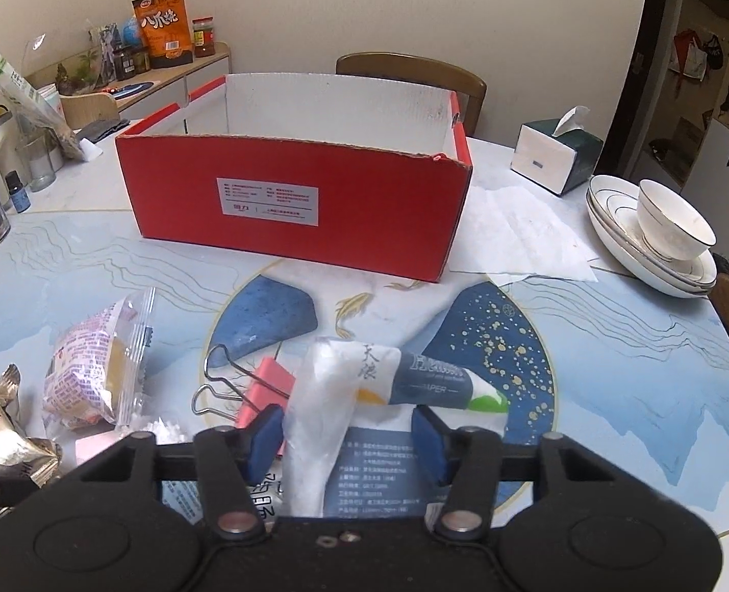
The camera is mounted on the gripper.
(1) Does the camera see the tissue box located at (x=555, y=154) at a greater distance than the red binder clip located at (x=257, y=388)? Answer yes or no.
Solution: Yes.
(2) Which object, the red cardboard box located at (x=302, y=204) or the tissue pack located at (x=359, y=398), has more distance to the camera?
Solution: red cardboard box
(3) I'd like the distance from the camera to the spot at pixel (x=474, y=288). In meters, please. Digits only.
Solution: 0.309
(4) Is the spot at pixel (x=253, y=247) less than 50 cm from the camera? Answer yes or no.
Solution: Yes.
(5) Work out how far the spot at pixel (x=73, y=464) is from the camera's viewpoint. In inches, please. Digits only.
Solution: 6.6
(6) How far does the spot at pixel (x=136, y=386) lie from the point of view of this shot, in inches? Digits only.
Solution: 6.8
